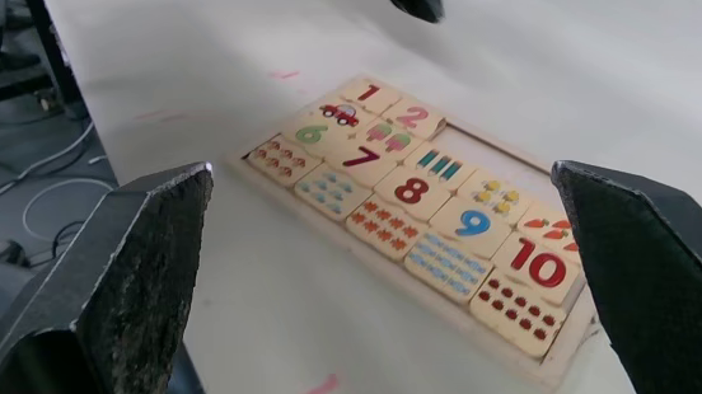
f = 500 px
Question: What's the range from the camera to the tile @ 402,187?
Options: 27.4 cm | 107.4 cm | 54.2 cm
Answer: 27.4 cm

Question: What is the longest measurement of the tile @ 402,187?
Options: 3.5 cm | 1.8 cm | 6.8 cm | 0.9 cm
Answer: 3.5 cm

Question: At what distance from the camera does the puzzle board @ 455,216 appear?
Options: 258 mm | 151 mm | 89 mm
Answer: 258 mm

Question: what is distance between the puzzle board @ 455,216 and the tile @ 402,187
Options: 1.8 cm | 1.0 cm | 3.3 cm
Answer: 3.3 cm

